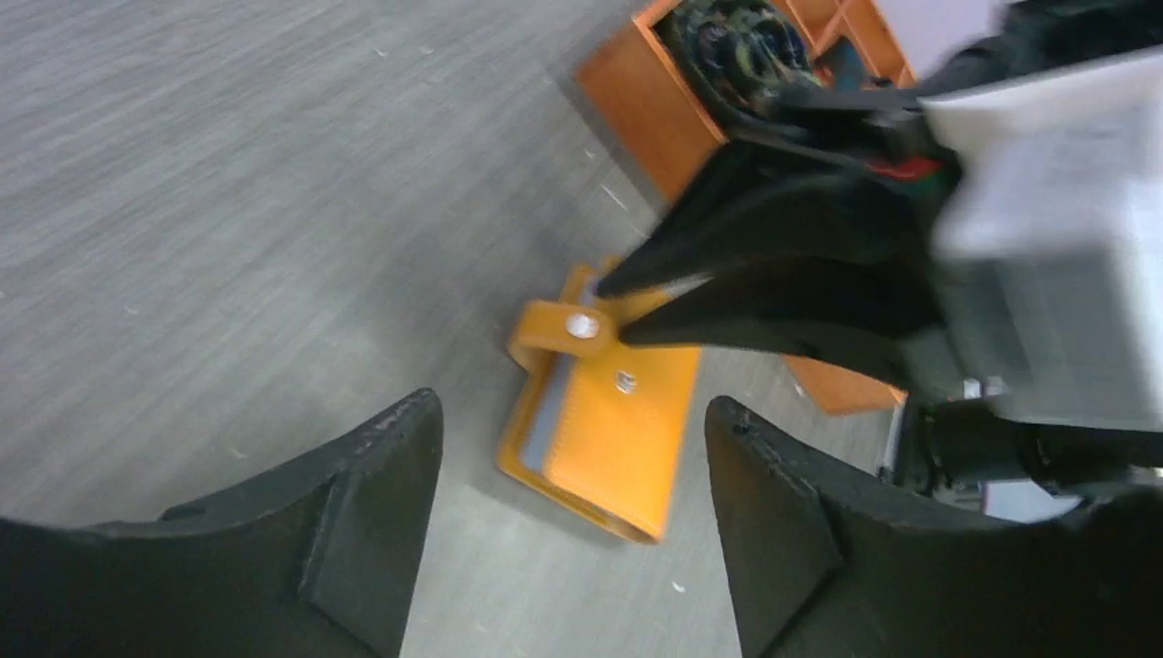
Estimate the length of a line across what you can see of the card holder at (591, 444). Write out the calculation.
True span ≈ 7.1 cm
Edges: (526, 386), (686, 419)
Span in the image = sqrt((686 - 526)^2 + (419 - 386)^2) = 163 px
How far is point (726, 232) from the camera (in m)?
0.177
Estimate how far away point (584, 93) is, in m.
0.314
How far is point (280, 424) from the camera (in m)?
0.183
